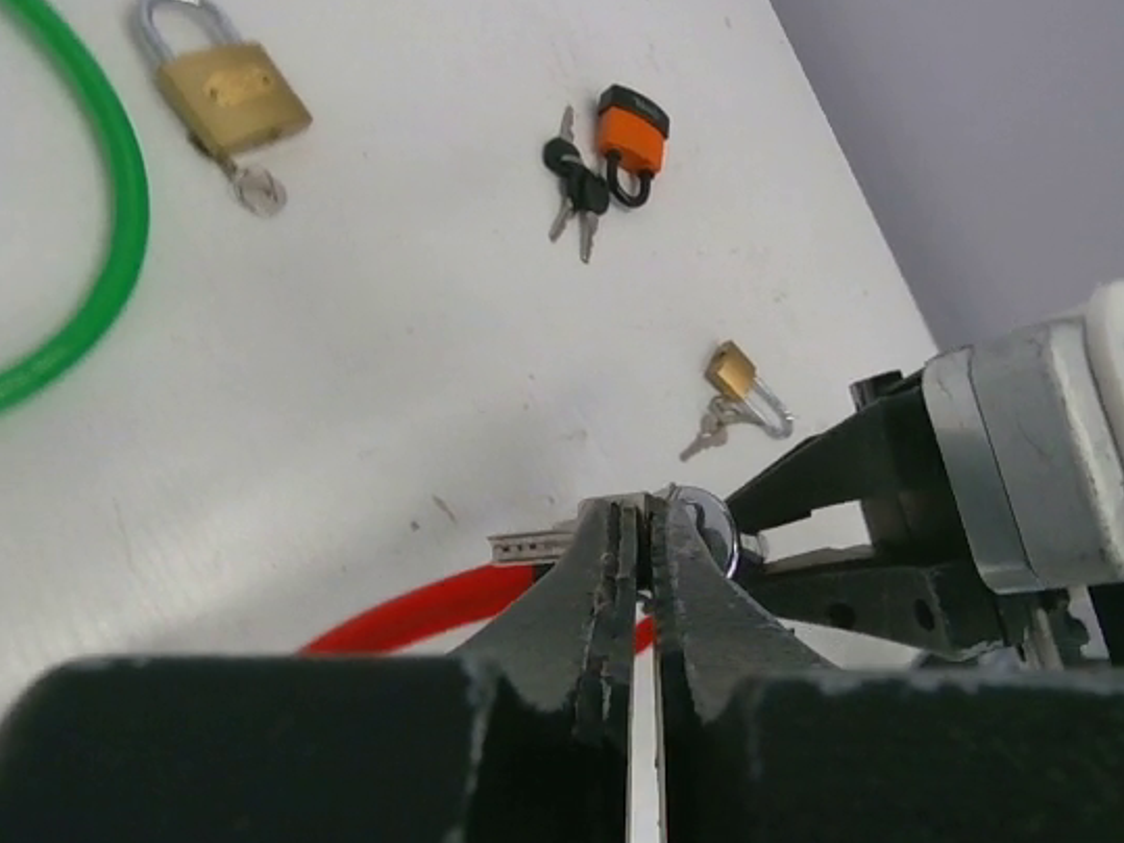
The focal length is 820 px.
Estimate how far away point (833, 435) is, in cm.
20.5
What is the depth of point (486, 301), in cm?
41.0
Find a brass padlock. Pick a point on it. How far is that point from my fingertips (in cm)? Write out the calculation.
Where the fingertips would meet: pixel (646, 518), depth ≈ 14.9 cm
Brass padlock: pixel (224, 88), depth ≈ 33.5 cm
Forward = object depth - fingertip depth = 33.5 - 14.9 = 18.6 cm
Right of the fingertips ≈ -17.4 cm
Down from the fingertips ≈ -15.5 cm
Straight-line distance = sqrt(forward^2 + right^2 + down^2) = sqrt(18.6^2 + (-17.4)^2 + (-15.5)^2) = 29.8 cm
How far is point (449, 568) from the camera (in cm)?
35.5
